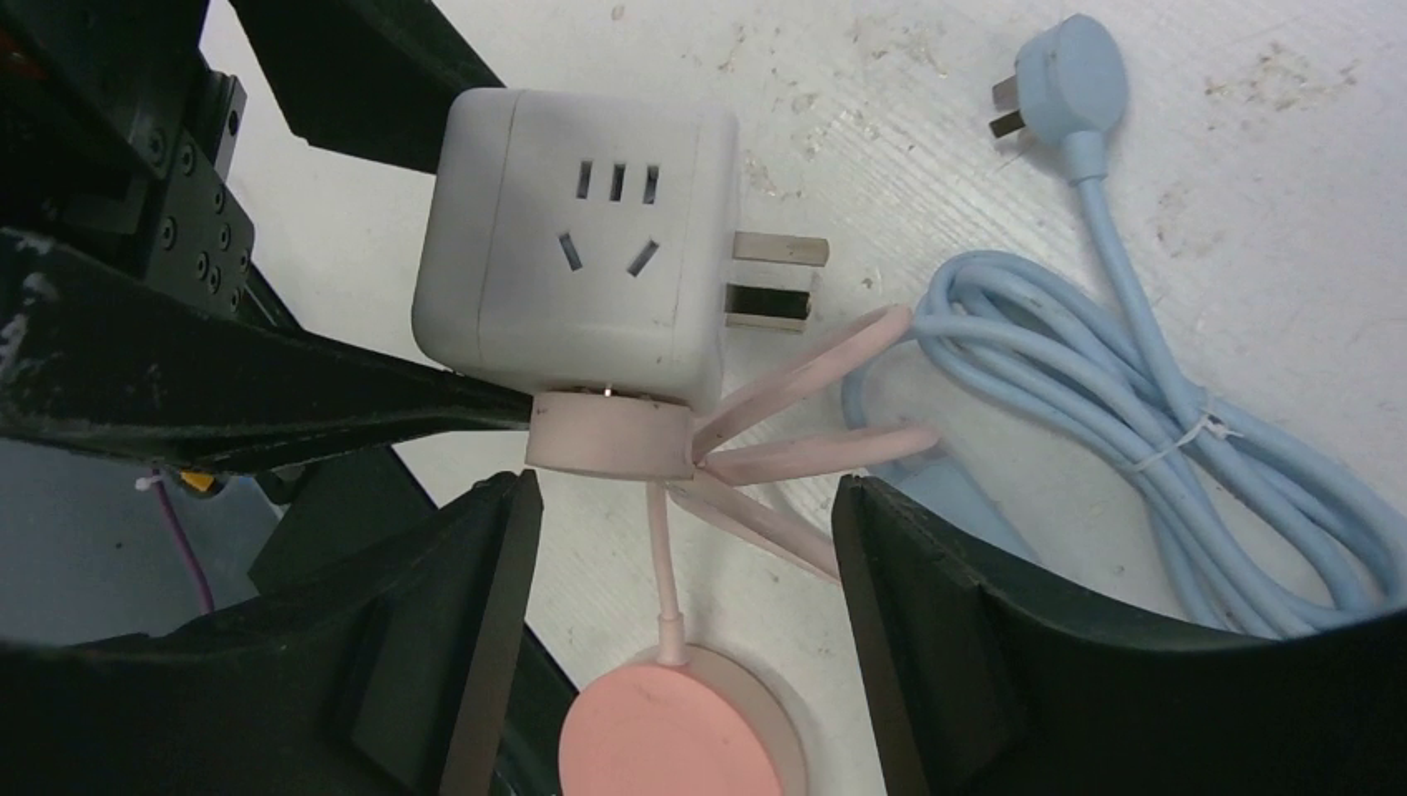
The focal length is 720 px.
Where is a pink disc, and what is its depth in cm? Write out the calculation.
Location: (681, 730)
Endpoints: (566, 721), (787, 721)
Span in pixels = 787 - 566 = 221 px
Actual span: about 9.2 cm
Distance from the camera = focal length * actual span / span in pixels = 720 * 9.2 / 221 = 30.0 cm
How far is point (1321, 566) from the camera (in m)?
0.214
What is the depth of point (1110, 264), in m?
0.214
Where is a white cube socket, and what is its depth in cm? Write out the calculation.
Location: (583, 211)
Endpoints: (426, 230), (726, 261)
Span in pixels = sqrt((726 - 426)^2 + (261 - 230)^2) = 302 px
Actual span: about 5.7 cm
Distance from the camera = focal length * actual span / span in pixels = 720 * 5.7 / 302 = 13.6 cm
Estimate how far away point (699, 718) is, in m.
0.280
